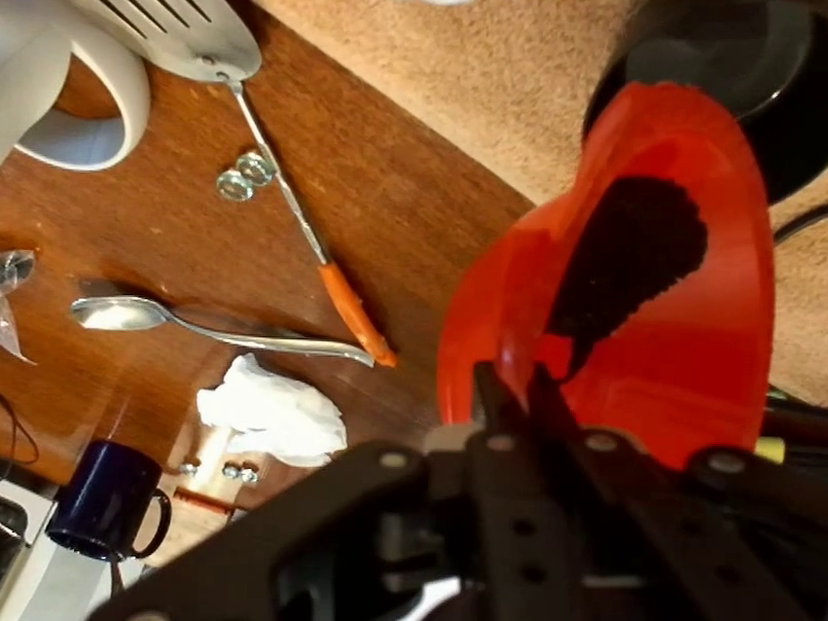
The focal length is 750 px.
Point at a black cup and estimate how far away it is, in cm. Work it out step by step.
Position in the image: (108, 495)
Edges: (94, 557), (138, 451)
Span in the image = √((138 − 94)² + (557 − 451)²) = 115 px
True span ≈ 11.3 cm
Distance from the camera = focal length × true span ÷ span in the image = 750 × 11.3 ÷ 115 = 73.7 cm
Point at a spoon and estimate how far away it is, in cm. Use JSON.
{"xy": [103, 313], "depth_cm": 52.0}
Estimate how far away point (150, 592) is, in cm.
9.1
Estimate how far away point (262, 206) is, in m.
0.41
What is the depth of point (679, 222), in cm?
20.6
